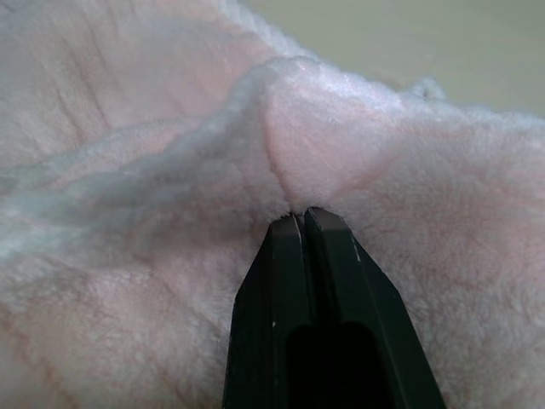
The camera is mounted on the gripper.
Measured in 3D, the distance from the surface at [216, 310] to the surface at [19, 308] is 1.6 inches.
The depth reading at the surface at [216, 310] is 3.0 inches.
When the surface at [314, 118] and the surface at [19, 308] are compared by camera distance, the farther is the surface at [314, 118].
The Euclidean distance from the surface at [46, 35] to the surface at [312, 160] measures 4.2 inches.
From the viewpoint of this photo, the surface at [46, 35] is 4.6 inches away.
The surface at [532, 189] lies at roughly 3.4 inches from the camera.
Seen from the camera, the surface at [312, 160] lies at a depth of 3.6 inches.
